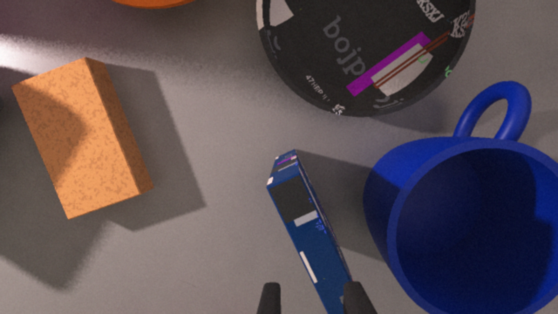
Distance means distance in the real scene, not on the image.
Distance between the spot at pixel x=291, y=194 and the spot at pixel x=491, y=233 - 16.3 centimetres
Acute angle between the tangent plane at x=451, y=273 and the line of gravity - 4°
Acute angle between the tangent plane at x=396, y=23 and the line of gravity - 90°
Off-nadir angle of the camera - 7°
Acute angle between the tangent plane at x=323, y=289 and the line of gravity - 89°
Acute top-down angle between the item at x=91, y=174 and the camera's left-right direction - 70°
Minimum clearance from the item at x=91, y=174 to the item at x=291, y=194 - 9.1 centimetres
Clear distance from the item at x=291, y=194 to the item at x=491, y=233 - 2.0 centimetres
